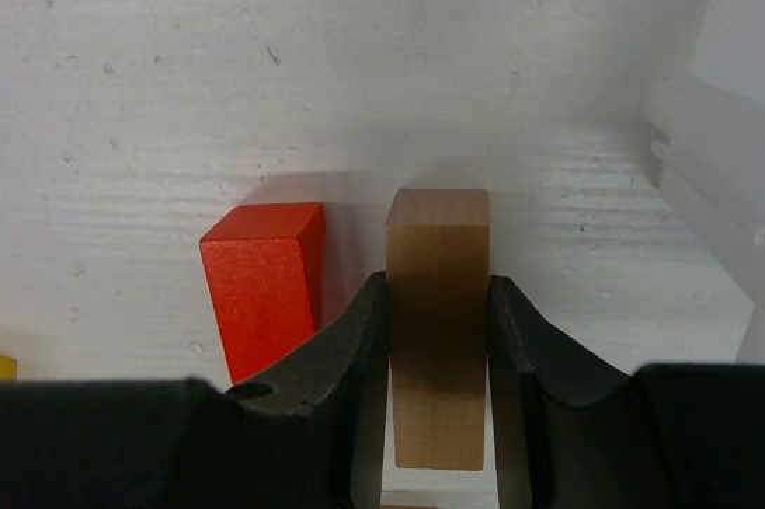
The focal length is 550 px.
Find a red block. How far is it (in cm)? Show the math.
Pixel: (261, 255)
Endpoints: (213, 300), (321, 275)
Apparent size = √((321 - 213)² + (300 - 275)²) = 111 px
Physical size ≈ 2.6 cm
Distance = focal length · physical size / apparent size = 550 · 2.6 / 111 = 12.9 cm
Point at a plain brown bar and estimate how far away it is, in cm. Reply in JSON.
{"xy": [435, 229], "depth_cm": 12.6}
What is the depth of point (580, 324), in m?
0.162
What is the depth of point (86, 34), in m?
0.136
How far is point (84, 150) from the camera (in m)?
0.147
